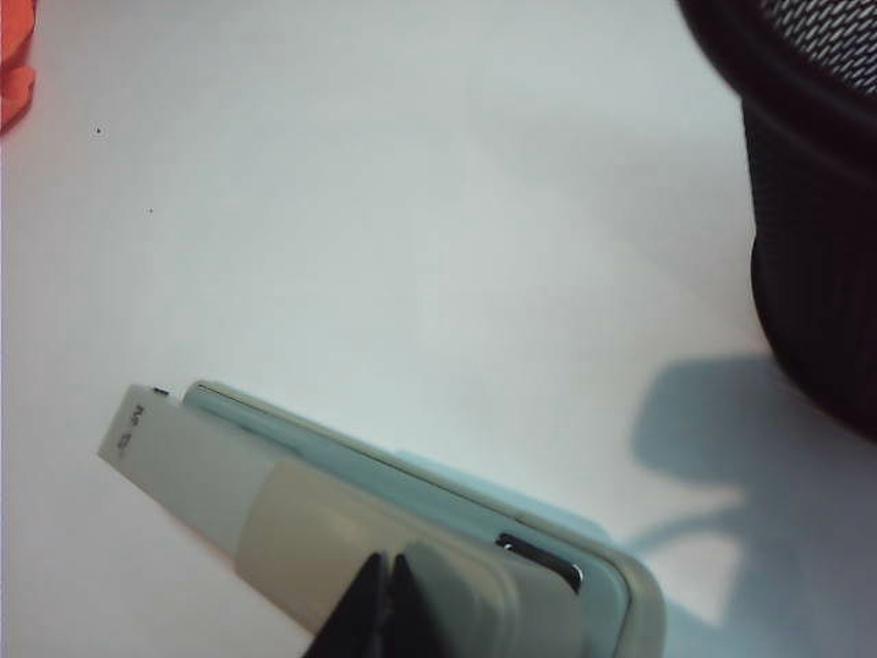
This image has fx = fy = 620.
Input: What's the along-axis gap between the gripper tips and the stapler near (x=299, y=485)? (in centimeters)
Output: 2.6 centimeters or so.
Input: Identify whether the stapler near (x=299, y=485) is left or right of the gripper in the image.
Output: For the stapler near (x=299, y=485), it's left.
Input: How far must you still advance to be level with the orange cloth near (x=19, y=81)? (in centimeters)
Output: 34.9 centimeters or so.
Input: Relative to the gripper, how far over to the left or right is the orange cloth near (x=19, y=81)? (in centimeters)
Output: Estimate: 26.8 centimeters to the left.
